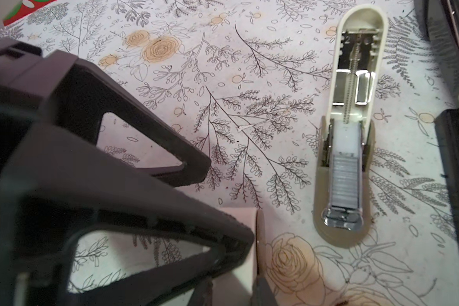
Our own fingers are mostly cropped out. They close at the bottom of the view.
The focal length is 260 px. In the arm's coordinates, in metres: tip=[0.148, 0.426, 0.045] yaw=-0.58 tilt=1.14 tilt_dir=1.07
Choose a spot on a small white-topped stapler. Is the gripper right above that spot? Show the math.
Small white-topped stapler: pixel (347, 133)
Spot straight below the gripper: (232, 295)
Gap right in the image ≈ 0.063 m
Gap up in the image ≈ 0.074 m
Image right, in the arm's axes = (cos(yaw), sin(yaw)) = (cos(-0.58), sin(-0.58)) = (0.836, -0.548)
Image up, in the arm's axes = (-sin(yaw), cos(yaw)) = (0.548, 0.836)
Move = gap right × image right + gap up × image up = 0.063 × (0.836, -0.548) + 0.074 × (0.548, 0.836) = (0.093, 0.027) m
Target = tip + move = (0.148, 0.426) + (0.093, 0.027) = (0.241, 0.453) m
Distance to move = √(0.093² + 0.027²) = 0.097 m
Lined up (within 0.02 m)? 0.097 ≥ 0.02, so no
